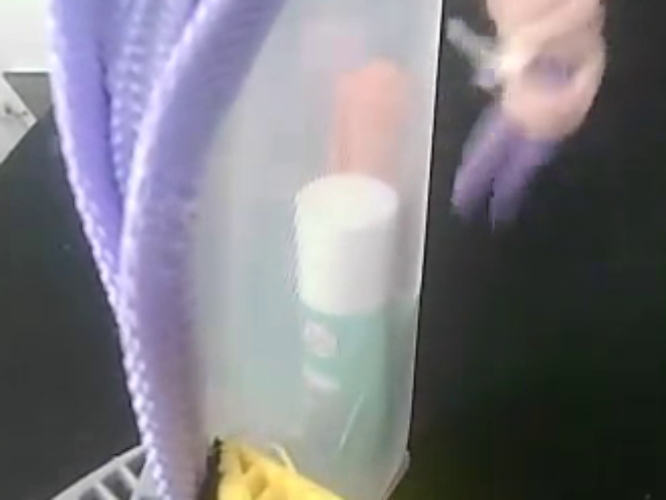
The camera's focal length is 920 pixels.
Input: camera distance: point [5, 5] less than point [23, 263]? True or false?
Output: false
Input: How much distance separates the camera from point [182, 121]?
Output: ~10.7 centimeters
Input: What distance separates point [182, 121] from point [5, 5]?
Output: ~145.9 centimeters
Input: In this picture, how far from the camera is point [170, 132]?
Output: ~10.7 centimeters
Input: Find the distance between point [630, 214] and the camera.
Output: ~32.1 centimeters
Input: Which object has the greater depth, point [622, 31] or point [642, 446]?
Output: point [622, 31]
